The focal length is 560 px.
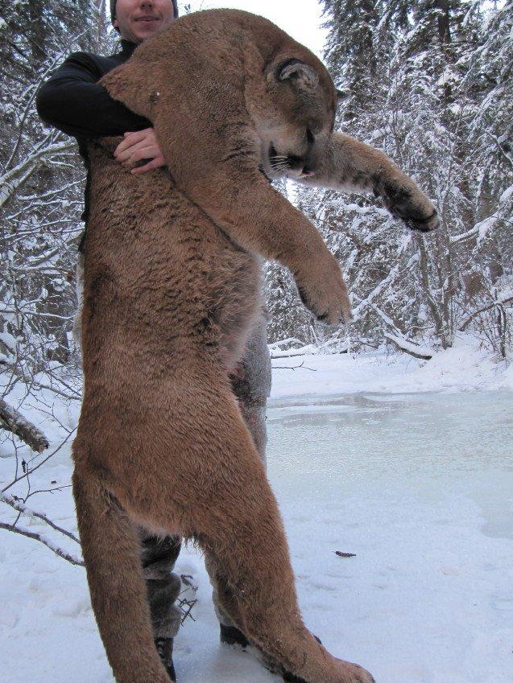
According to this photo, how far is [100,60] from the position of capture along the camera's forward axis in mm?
2468

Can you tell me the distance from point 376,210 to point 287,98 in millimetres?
12317

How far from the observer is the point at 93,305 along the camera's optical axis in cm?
190

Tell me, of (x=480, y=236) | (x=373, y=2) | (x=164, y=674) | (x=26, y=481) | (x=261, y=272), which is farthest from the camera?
(x=373, y=2)

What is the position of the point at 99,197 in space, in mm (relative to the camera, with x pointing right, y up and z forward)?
(-575, 527, 2038)

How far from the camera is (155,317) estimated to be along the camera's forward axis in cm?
181

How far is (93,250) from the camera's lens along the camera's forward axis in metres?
1.98

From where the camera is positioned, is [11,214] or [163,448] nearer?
[163,448]

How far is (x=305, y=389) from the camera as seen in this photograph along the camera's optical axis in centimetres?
1127

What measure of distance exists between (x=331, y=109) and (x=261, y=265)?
0.90 meters

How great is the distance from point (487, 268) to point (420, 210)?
35.3ft

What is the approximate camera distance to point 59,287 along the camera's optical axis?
7.06m

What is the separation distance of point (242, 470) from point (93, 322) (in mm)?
707

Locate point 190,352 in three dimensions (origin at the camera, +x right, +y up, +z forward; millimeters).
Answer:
(-215, -37, 1808)

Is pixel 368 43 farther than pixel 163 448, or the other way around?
pixel 368 43

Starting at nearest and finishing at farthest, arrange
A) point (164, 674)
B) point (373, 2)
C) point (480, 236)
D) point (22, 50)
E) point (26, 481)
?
1. point (164, 674)
2. point (26, 481)
3. point (22, 50)
4. point (480, 236)
5. point (373, 2)

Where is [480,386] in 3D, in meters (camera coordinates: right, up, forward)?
(3.57, -0.72, 9.05)

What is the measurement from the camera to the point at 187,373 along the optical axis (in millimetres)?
1769

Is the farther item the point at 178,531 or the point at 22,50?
the point at 22,50

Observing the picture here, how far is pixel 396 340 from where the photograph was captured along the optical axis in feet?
41.8

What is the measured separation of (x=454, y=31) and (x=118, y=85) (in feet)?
27.9

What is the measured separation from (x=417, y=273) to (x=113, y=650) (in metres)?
13.4

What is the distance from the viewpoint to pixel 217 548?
166 cm
